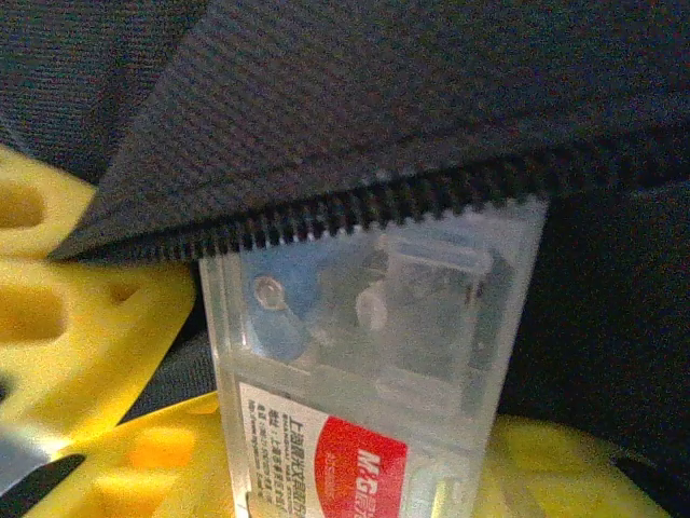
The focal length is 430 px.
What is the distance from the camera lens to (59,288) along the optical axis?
0.221ft

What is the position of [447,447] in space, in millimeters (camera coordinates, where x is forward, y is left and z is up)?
(62, -15, -28)

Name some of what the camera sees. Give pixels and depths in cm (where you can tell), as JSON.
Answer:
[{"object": "zipper teeth", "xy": [357, 212], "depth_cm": 5.4}, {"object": "clear plastic box", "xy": [377, 356]}]

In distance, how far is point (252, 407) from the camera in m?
0.07

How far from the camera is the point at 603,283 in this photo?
68 mm

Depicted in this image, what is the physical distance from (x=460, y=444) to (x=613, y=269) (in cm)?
3.7

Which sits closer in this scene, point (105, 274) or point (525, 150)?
point (525, 150)

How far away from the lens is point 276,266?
65 mm

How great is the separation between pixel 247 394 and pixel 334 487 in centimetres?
2.2

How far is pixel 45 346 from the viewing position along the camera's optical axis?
62 millimetres

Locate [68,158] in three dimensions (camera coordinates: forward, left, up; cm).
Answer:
(10.3, 6.7, 2.5)

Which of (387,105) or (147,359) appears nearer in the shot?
(387,105)

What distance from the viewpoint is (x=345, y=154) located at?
54mm

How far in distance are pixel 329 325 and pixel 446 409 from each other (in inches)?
0.83

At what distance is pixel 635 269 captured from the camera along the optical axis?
2.56 inches

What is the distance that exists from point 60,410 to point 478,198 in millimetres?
65

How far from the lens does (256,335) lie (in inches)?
2.72
